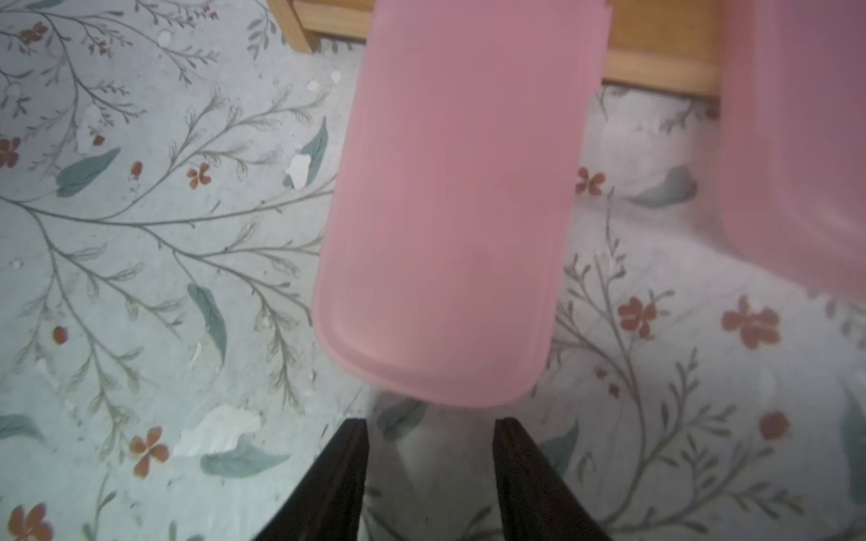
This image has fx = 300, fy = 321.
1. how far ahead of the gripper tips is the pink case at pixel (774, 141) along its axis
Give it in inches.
1.1in
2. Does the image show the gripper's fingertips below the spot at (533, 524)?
no
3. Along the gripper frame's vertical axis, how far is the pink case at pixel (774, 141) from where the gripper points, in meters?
up: 0.079m
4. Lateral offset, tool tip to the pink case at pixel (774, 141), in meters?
right: 0.095m
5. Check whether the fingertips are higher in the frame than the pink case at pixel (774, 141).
no
